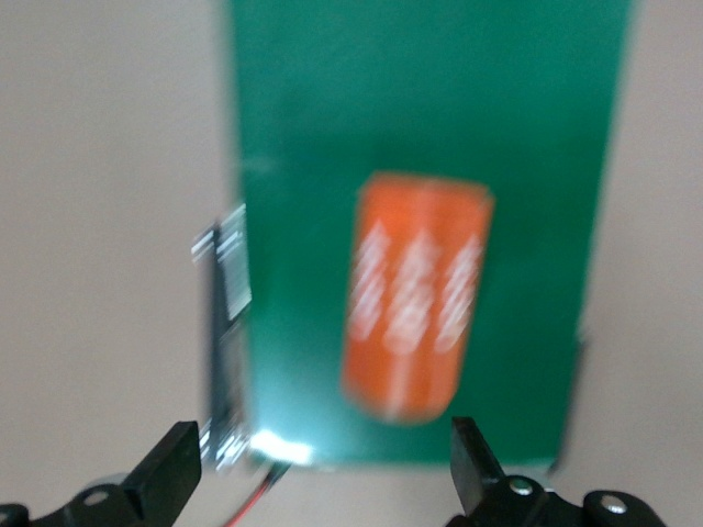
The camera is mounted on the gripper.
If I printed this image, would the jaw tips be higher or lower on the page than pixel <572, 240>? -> In the image, the jaw tips appear lower than pixel <572, 240>.
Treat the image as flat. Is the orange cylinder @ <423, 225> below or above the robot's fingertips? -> In the image, the orange cylinder @ <423, 225> is above the robot's fingertips.
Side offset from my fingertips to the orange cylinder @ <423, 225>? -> Best guess: 1.3 in right.
